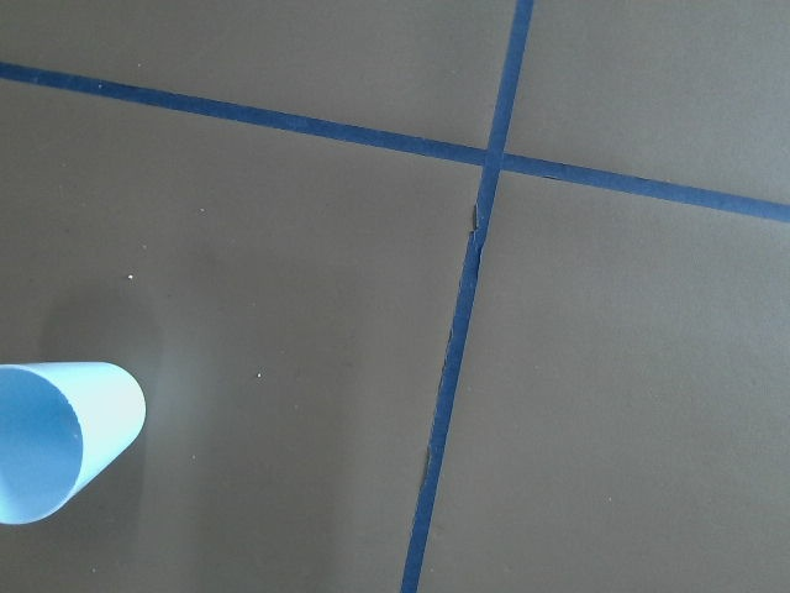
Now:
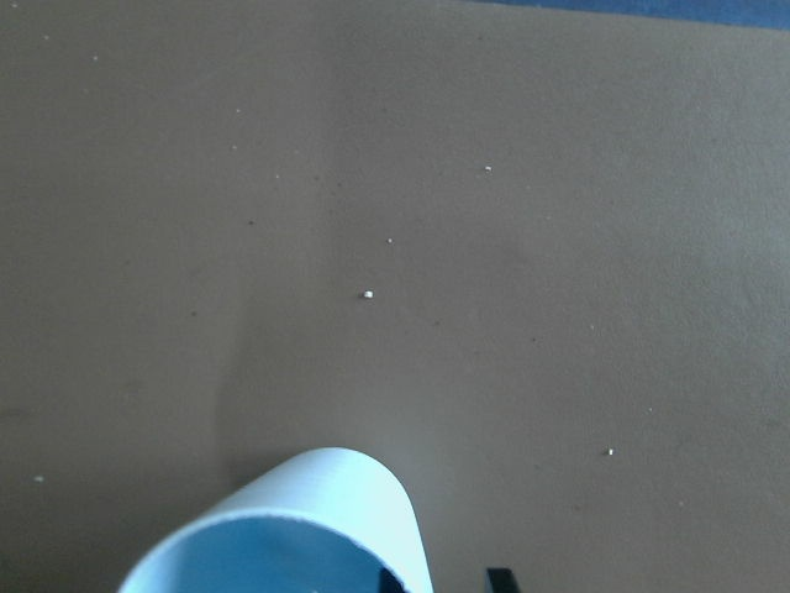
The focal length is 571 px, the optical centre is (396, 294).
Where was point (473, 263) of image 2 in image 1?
[190, 263]
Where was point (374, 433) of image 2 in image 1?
[129, 355]
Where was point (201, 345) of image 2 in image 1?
[34, 298]
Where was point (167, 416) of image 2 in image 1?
[12, 338]
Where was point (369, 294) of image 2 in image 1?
[131, 276]
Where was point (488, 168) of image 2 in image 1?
[203, 210]
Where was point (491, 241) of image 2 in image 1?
[201, 251]
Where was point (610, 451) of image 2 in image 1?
[259, 375]
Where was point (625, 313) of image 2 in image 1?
[272, 297]
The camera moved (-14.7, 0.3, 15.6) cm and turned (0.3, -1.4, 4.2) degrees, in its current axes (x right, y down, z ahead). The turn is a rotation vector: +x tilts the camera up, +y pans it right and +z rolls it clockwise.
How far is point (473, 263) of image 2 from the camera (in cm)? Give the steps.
Same point in image 1: (190, 263)
Lens distortion: small
Corrected for the turn = (190, 263) rotated by (-0.3, 1.4, -4.2) degrees = (204, 281)
Shift in x = 204 − 473 = -269 px
Pixels from centre = 204 − 396 = -192 px
Depth = (focal length × move right − pixels from centre × move ahead) / shift = (571 × (-14.7) − (-192) × 15.6) / (-269) = (-8393.7 − (-2995.2)) / (-269) = -5398.5 / (-269) = 20.1 cm
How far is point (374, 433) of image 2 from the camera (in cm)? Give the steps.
Same point in image 1: (129, 355)
Lens distortion: small
Corrected for the turn = (129, 355) rotated by (-0.3, 1.4, -4.2) degrees = (151, 376)
Shift in x = 151 − 374 = -223 px
Pixels from centre = 151 − 396 = -245 px
Depth = (focal length × move right − pixels from centre × move ahead) / shift = (571 × (-14.7) − (-245) × 15.6) / (-223) = (-8393.7 − (-3822)) / (-223) = -4571.7 / (-223) = 20.5 cm
